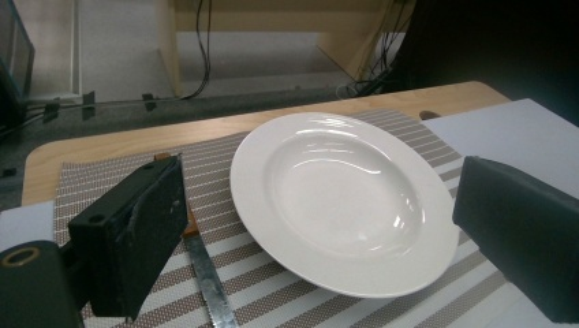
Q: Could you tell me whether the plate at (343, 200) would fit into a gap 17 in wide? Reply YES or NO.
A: YES
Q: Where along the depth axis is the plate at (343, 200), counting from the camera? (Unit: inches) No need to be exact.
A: Approximately 12 in.
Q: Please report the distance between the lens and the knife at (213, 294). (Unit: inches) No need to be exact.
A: Approximately 8 in.
